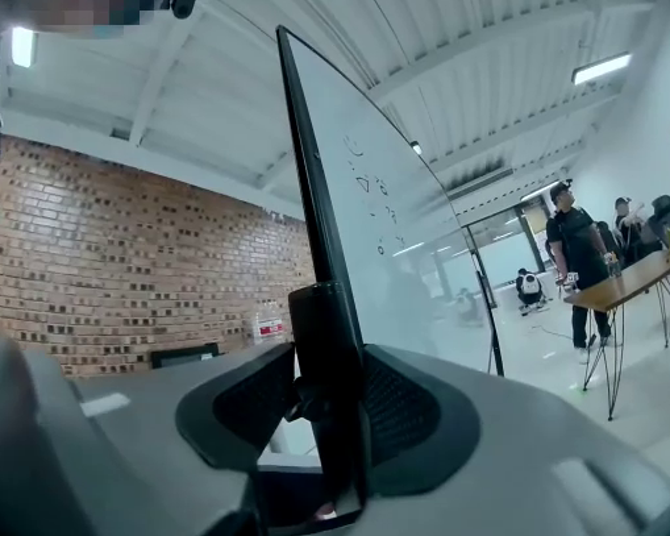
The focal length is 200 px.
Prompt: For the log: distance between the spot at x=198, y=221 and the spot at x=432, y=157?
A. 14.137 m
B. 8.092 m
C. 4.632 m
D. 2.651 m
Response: D.

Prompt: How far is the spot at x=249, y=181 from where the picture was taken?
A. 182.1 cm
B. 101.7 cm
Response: A.

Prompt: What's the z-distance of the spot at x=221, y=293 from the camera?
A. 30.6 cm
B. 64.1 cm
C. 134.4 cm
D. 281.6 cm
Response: C.

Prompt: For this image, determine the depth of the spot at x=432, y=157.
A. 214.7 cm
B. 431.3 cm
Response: A.

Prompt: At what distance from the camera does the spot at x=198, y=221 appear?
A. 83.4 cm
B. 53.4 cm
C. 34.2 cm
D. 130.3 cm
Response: D.

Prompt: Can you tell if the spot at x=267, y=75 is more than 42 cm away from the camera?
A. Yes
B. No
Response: A.

